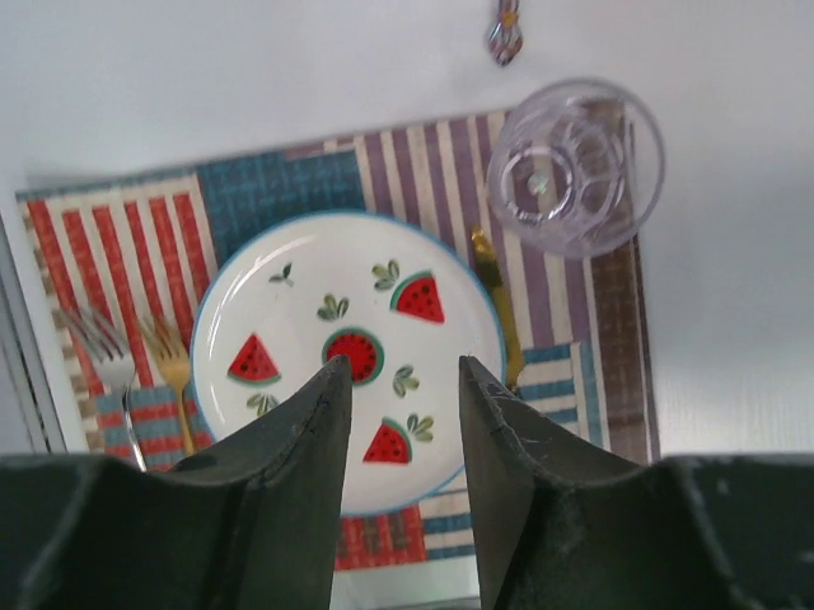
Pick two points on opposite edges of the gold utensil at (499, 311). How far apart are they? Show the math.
Real size: about 10.8 cm
Endpoints: (477, 227), (518, 381)
Size in pixels = sqrt((518 - 477)^2 + (381 - 227)^2) = 159 px
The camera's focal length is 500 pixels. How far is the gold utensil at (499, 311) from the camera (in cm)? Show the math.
Distance from the camera = focal length * real size / size in pixels = 500 * 10.8 / 159 = 34.0 cm
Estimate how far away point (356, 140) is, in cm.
31.6
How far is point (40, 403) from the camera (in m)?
0.354
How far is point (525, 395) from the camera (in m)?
0.345
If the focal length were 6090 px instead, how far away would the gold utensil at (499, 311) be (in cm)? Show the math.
Distance from the camera = focal length * real size / size in pixels = 6090 * 10.8 / 159 = 413.7 cm
